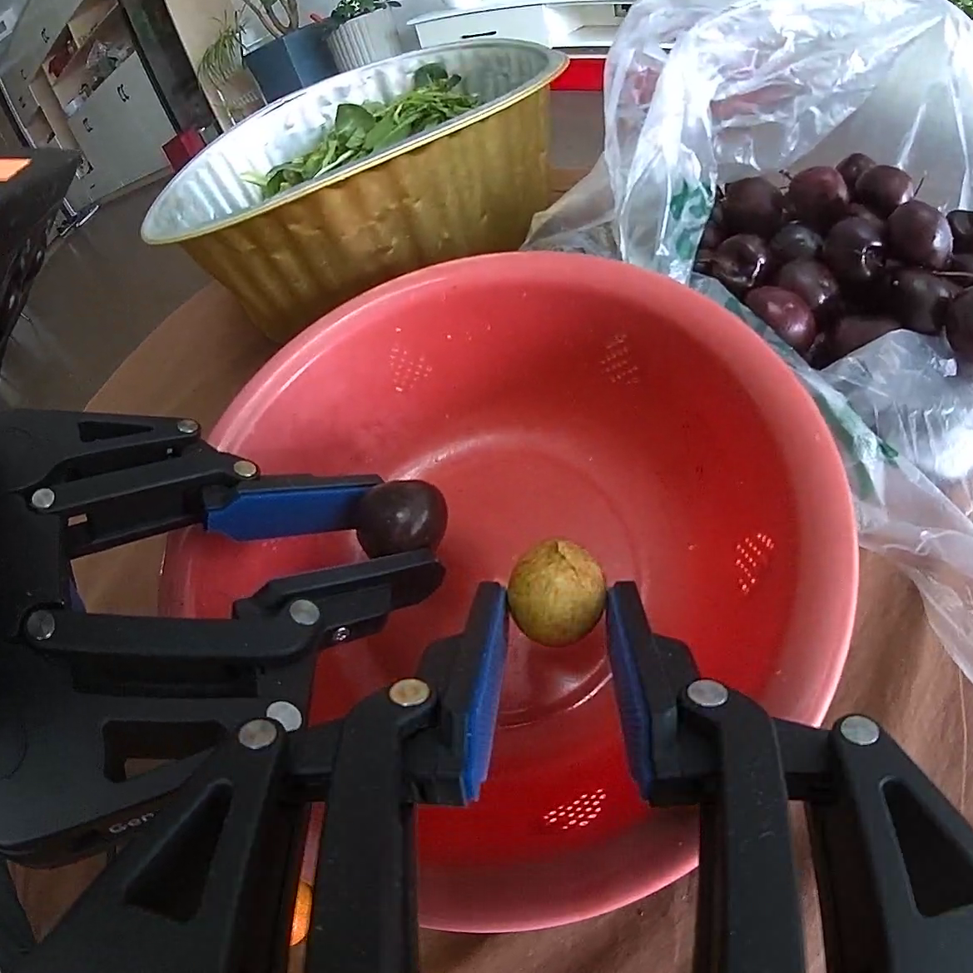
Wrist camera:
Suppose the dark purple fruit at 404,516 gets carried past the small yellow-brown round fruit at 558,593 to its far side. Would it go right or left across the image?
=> right
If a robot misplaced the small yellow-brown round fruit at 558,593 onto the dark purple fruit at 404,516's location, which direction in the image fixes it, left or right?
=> right
